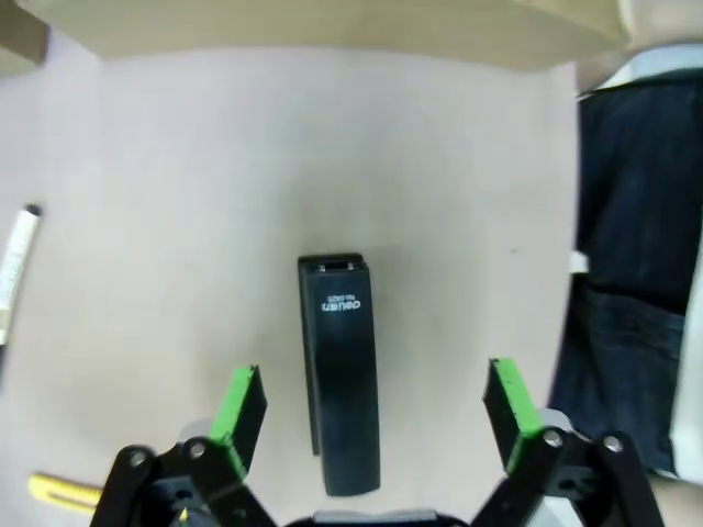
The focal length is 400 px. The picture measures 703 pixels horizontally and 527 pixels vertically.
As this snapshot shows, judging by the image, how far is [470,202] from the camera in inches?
8.24

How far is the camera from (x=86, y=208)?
17.3 cm

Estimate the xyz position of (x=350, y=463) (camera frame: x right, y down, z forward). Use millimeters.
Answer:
(0, 90, 173)

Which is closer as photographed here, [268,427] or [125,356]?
[125,356]

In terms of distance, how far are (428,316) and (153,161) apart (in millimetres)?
167

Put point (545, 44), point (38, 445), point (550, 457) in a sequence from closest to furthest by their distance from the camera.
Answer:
point (550, 457) < point (545, 44) < point (38, 445)

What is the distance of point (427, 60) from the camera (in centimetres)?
19.0

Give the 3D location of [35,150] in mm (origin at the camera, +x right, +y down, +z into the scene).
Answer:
(-169, -65, 160)

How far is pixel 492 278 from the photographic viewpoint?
221mm

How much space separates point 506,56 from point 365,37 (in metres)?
0.077

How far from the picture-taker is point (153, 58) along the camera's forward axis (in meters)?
0.164

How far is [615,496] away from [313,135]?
18.8cm

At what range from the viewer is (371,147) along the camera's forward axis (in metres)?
0.194

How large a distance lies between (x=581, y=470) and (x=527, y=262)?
0.157 metres

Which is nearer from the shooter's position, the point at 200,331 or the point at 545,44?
the point at 545,44

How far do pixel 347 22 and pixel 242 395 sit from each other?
157 mm

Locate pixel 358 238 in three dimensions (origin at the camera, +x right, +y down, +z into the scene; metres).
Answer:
(0.004, -0.017, 0.202)

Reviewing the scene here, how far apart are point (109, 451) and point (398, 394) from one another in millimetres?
185

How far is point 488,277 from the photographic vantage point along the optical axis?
220 mm

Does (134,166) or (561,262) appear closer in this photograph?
(134,166)

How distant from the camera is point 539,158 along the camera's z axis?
21.1cm

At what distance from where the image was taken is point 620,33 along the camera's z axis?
0.126m

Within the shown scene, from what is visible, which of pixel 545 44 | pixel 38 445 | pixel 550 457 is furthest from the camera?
pixel 38 445
